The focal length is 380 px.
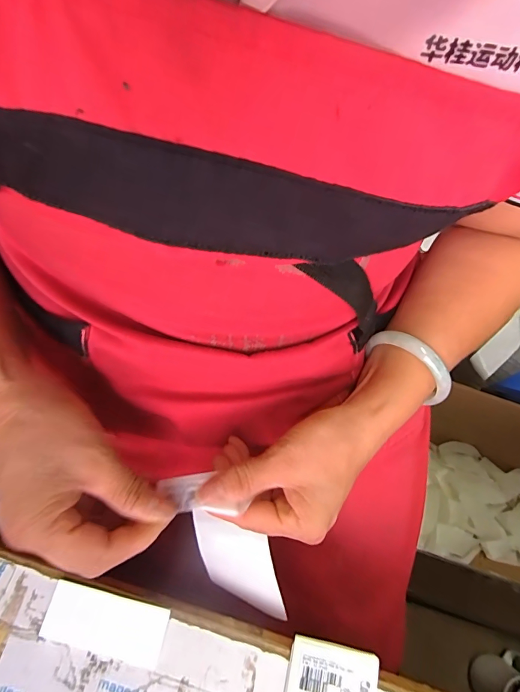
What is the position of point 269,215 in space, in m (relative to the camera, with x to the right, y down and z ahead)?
(0.005, -0.062, 0.179)

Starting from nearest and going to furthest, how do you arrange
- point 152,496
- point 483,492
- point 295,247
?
point 295,247, point 152,496, point 483,492

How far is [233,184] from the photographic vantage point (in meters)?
0.166

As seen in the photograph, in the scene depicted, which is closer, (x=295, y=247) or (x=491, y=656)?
(x=295, y=247)

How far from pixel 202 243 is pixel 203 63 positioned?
0.069m

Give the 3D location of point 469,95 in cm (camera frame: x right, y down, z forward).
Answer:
(8.1, -9.7, 14.6)

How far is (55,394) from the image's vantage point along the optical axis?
0.220m

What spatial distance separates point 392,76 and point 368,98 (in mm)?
10

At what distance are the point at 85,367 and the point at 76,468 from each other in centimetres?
9.9

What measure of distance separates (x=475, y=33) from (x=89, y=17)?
0.426ft

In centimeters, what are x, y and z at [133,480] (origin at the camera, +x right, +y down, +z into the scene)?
(-7.7, 8.2, 23.0)

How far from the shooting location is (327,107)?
0.147 metres

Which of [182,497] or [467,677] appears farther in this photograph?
[467,677]

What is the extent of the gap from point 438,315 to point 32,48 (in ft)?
0.896

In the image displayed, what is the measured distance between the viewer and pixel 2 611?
0.244 meters

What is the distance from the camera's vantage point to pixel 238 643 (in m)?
0.242

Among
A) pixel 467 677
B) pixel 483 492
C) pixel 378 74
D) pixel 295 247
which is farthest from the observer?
pixel 483 492

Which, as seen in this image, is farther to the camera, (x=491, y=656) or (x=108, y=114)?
(x=491, y=656)

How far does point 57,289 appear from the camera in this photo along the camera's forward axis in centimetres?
24.5

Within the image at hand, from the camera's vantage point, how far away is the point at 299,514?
0.767ft

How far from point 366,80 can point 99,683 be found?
35.0 cm

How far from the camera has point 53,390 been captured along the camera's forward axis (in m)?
0.221

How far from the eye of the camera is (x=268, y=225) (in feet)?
0.596
